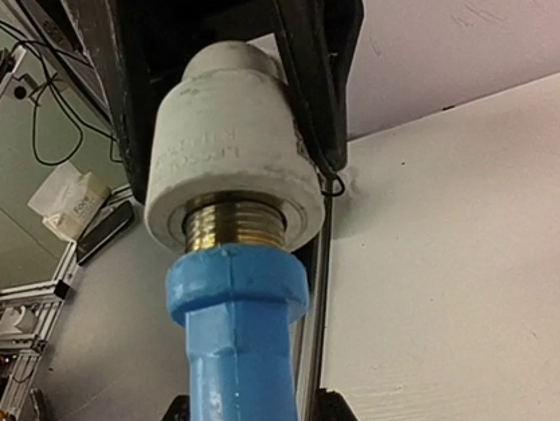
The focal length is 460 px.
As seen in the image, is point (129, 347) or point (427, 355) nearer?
point (427, 355)

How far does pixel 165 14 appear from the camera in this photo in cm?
13.6

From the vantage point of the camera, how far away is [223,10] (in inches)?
5.68

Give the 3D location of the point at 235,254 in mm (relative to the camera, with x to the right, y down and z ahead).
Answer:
(-7, 8, 78)

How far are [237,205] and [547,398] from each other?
0.364 meters

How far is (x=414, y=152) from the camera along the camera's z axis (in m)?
0.591

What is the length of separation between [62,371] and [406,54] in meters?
0.694

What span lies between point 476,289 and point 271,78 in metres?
0.392

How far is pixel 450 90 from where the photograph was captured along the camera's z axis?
613 mm

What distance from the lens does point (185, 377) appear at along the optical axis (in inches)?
20.69

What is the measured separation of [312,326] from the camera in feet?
1.599

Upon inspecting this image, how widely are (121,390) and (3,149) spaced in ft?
3.894

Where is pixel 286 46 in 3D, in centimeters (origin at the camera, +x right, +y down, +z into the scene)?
(0.2, -3.5, 9.4)

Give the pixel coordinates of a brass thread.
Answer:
[235,225]

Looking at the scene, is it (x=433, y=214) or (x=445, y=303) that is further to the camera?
(x=433, y=214)

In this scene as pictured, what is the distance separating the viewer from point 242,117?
0.088 m

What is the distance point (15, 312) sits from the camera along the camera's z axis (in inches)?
32.51

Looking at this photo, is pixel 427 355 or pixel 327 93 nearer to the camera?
pixel 327 93
